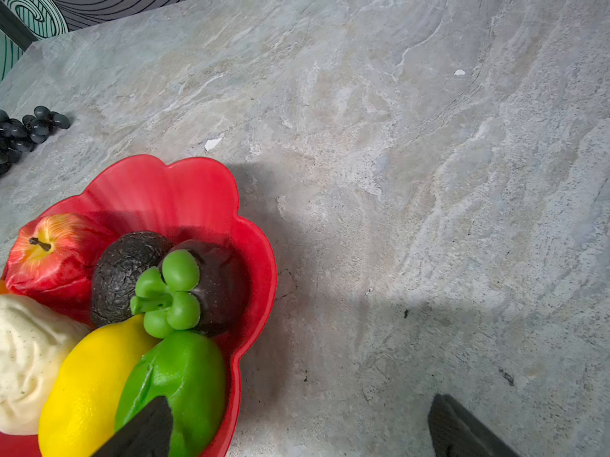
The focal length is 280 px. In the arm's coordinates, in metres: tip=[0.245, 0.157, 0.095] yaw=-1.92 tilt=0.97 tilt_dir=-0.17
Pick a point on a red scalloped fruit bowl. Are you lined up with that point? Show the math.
Red scalloped fruit bowl: pixel (179, 201)
Where the gripper would land if lowered vertically: (335, 409)
Error right in the image ~ -0.117 m
Error up in the image ~ 0.147 m
Image right, in the arm's axes = (cos(yaw), sin(yaw)) = (cos(-1.92), sin(-1.92)) = (-0.342, -0.940)
Image up, in the arm's axes = (-sin(yaw), cos(yaw)) = (0.940, -0.342)
Move = error right * image right + error up * image up = -0.117 * (-0.342, -0.940) + 0.147 * (0.940, -0.342) = (0.178, 0.060) m
Target = tip + move = (0.245, 0.157) + (0.178, 0.060) = (0.423, 0.217) m
Distance to move = sqrt(0.178**2 + 0.060**2) = 0.188 m
Lined up (within 0.02 m)? 0.188 >= 0.02, so no
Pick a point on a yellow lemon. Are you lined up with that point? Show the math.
Yellow lemon: pixel (78, 413)
Where the gripper would land if lowered vertically: (335, 409)
Error right in the image ~ -0.125 m
Error up in the image ~ -0.001 m
Image right, in the arm's axes = (cos(yaw), sin(yaw)) = (cos(-1.92), sin(-1.92)) = (-0.342, -0.940)
Image up, in the arm's axes = (-sin(yaw), cos(yaw)) = (0.940, -0.342)
Move = error right * image right + error up * image up = -0.125 * (-0.342, -0.940) + (-0.001) * (0.940, -0.342) = (0.042, 0.118) m
Target = tip + move = (0.245, 0.157) + (0.042, 0.118) = (0.287, 0.275) m
Distance to move = sqrt(0.042**2 + 0.118**2) = 0.125 m
Lined up (within 0.02 m)? 0.125 >= 0.02, so no
